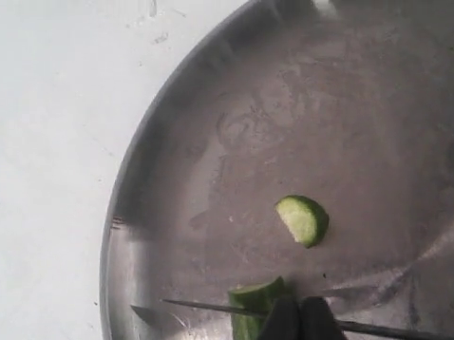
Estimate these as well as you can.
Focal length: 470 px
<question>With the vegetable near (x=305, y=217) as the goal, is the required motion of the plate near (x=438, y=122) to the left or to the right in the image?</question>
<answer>left</answer>
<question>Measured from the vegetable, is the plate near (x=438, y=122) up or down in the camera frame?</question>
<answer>up</answer>
